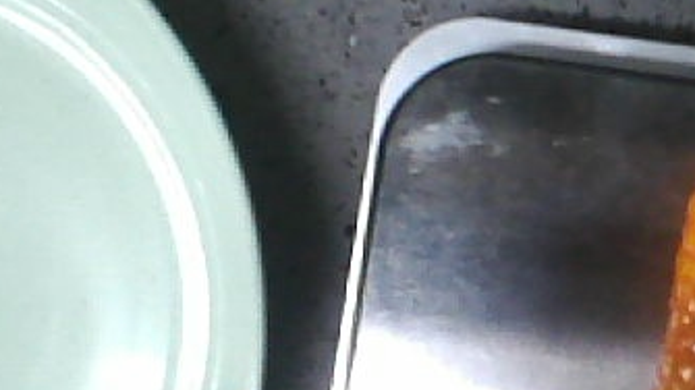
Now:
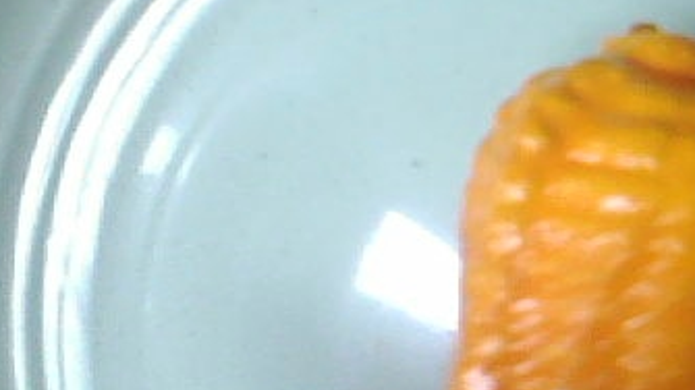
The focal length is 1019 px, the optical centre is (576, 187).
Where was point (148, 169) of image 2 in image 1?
out of view
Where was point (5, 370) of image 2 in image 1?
out of view
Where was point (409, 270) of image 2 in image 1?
out of view
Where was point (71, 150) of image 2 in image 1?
out of view
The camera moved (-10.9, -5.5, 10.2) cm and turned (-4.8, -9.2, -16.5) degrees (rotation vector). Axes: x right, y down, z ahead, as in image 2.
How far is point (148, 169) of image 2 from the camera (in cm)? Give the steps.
In image 1: out of view, so can't triangulate
Depth by eye: about 16.7 cm
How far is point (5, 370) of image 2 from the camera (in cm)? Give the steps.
In image 1: out of view, so can't triangulate
Depth by eye: about 17.1 cm
